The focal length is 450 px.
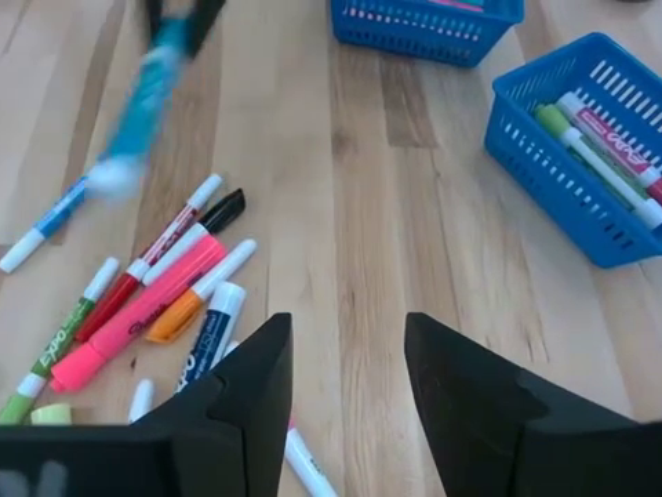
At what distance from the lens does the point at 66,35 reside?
14.16 inches

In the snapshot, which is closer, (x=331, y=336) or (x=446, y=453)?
(x=446, y=453)

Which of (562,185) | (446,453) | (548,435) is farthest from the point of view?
(562,185)

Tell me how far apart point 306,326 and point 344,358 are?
29 millimetres

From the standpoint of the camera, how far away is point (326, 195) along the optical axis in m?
0.318

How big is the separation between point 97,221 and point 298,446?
0.192 meters

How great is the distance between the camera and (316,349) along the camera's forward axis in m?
0.269

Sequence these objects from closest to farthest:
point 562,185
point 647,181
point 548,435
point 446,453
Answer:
point 548,435, point 446,453, point 562,185, point 647,181

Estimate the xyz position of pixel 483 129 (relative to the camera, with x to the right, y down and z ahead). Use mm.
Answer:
(120, -95, 362)

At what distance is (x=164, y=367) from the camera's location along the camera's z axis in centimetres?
25.3

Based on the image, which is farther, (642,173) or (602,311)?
(642,173)

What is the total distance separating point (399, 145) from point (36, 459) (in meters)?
0.333

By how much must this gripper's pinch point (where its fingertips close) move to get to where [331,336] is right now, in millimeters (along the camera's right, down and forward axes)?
(-5, 34, 164)

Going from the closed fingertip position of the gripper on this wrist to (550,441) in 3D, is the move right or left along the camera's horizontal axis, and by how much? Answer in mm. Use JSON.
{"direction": "right", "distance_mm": 22}

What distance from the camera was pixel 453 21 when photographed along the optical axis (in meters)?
0.348

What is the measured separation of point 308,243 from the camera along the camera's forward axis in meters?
0.300

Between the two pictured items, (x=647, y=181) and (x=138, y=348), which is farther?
(x=647, y=181)

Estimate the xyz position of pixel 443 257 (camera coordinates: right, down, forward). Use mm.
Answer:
(75, 6, 307)

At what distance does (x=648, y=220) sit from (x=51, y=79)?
0.456 meters

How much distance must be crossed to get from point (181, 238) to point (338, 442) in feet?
0.516

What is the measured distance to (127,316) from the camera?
249 millimetres

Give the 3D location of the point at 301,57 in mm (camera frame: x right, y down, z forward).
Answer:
(-26, -161, 376)

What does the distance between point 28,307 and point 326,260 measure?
0.607 feet

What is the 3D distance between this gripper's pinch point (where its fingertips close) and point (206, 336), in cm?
16.2

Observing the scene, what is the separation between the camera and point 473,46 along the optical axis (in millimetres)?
365

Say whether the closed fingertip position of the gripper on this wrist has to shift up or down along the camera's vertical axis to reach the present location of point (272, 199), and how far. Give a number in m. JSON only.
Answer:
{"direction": "up", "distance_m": 0.053}

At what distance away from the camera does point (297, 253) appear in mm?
296
